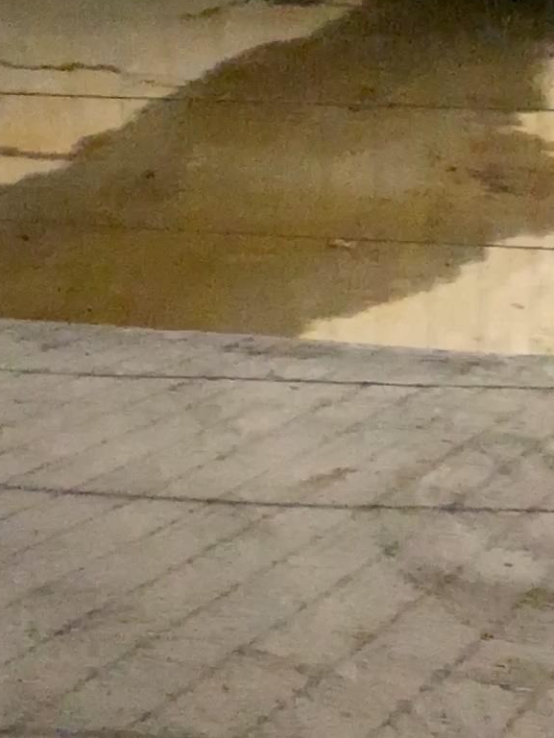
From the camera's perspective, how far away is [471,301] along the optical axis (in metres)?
3.84

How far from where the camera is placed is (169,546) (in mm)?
2523

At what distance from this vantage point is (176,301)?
3.97m

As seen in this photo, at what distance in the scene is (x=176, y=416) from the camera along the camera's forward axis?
2937mm

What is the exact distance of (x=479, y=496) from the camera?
8.51 ft

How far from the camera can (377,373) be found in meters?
3.03

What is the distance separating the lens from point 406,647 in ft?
7.32

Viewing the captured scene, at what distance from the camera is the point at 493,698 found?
2.11m
